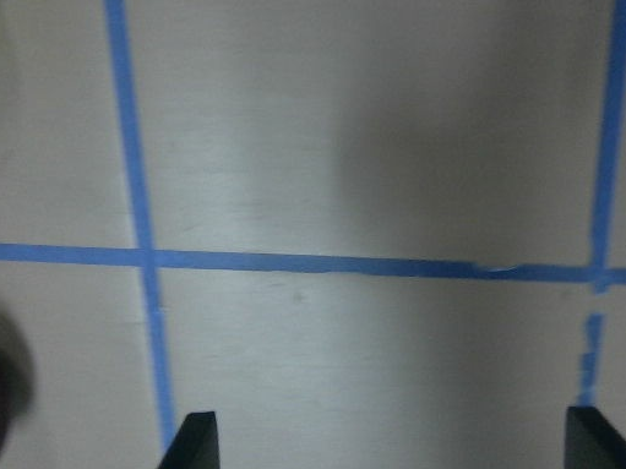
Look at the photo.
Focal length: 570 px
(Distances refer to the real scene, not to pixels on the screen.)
The segment joining the spot at (384, 267) and the spot at (26, 23) has a length of 21.4 cm.
The spot at (560, 39) has a depth from the camera of 25.7 cm.
Measured from the camera, the spot at (391, 278) is 30.1 cm away.
The real-world distance between the spot at (337, 344) and the spot at (179, 450) is approximately 19.3 cm.
The depth of the spot at (337, 344) minus the depth of the spot at (179, 450) comes out to 18.8 cm.
Along the camera's viewing axis, the spot at (4, 125) is 29.5 cm out.
The spot at (384, 267) has a depth from the camera of 30.0 cm.
